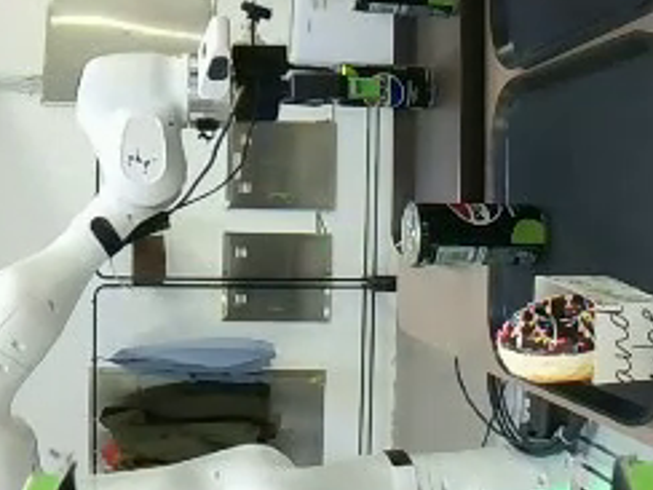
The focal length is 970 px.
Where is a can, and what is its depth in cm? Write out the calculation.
Pixel: (437, 231)
Edges: (400, 232), (547, 232)
Size in the image = 547 − 400 = 147 px
True size ≈ 12.5 cm
Distance = focal length × true size / size in the image = 970 × 12.5 / 147 = 82.5 cm
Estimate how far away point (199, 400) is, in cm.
405.2
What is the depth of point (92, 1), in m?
4.280
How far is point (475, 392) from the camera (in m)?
1.224
